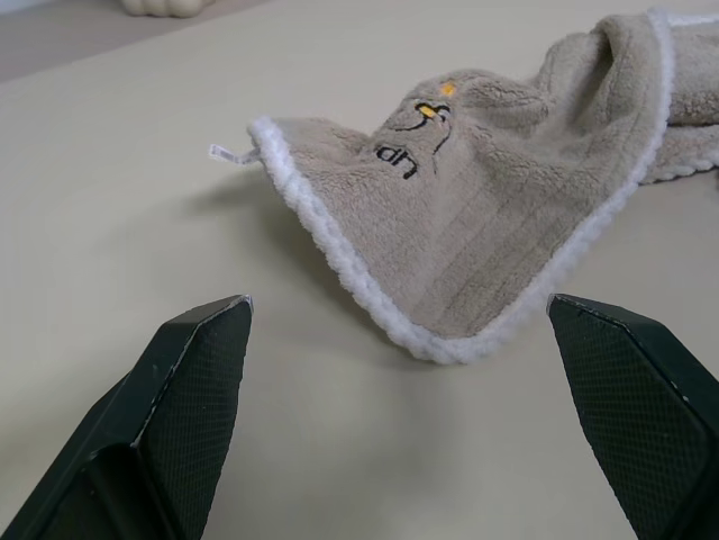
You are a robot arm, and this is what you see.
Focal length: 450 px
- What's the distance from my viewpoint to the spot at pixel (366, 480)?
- 13.0 cm
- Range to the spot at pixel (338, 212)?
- 16.4 cm
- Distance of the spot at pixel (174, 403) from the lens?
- 6.4 cm
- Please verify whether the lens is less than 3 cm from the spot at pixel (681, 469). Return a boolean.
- false
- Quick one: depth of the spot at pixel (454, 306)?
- 17.4 cm
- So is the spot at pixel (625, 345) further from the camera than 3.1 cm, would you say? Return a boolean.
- true
